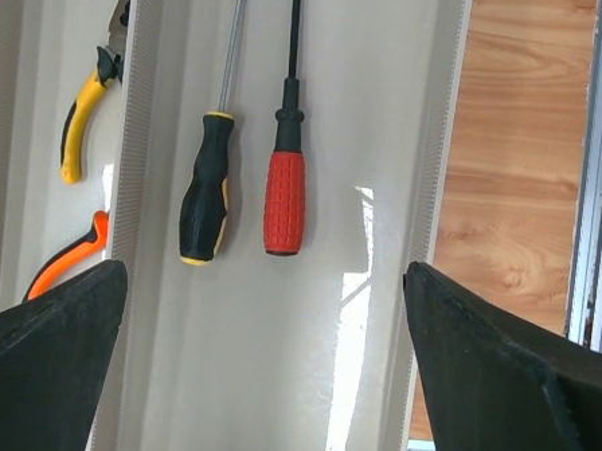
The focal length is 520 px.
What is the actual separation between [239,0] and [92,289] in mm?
219

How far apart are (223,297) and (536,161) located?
33.8cm

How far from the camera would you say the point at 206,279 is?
306mm

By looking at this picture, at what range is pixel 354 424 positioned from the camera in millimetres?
311

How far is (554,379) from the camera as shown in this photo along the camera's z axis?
72mm

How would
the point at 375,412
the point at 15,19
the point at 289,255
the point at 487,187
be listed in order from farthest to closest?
the point at 487,187, the point at 15,19, the point at 375,412, the point at 289,255

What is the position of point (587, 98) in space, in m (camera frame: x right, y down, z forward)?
(0.265, -0.118, 0.484)

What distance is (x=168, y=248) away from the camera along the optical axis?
305mm

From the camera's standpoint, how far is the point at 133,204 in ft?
0.927

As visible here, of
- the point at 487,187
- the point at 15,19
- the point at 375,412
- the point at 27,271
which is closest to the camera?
the point at 375,412

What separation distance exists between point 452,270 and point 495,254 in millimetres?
43

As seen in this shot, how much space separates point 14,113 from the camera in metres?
0.358

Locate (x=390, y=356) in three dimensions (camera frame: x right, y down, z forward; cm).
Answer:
(5.2, 7.6, 30.7)

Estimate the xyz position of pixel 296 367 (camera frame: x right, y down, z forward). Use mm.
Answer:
(-3, 83, 309)

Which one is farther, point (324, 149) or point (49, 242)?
point (49, 242)

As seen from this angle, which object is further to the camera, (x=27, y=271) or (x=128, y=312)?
(x=27, y=271)

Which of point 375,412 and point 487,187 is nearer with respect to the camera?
point 375,412

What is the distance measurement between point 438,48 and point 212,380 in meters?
0.229

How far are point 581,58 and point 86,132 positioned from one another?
435 millimetres

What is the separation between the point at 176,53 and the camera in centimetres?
29.2

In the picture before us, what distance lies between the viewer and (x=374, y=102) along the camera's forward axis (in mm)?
297

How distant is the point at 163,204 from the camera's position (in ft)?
0.987

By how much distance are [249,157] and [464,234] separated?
0.897 ft
